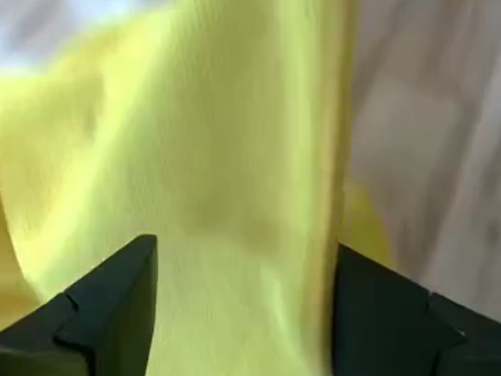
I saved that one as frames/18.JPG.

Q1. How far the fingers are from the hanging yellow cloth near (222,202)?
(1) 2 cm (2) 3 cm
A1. 2

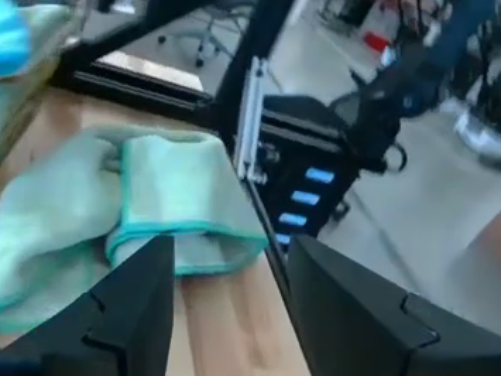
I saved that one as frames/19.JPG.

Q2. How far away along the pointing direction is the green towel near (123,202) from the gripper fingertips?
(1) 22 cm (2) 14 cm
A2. 1

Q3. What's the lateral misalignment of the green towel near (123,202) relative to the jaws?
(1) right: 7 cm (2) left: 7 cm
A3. 2

